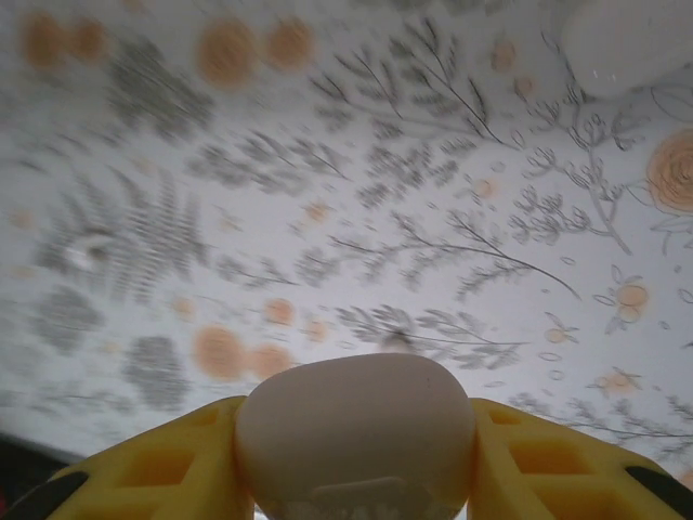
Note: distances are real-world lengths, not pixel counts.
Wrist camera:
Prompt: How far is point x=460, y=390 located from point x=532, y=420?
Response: 1.5 centimetres.

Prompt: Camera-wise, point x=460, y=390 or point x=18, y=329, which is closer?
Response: Point x=460, y=390.

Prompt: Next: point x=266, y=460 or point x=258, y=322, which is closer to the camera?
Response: Point x=266, y=460.

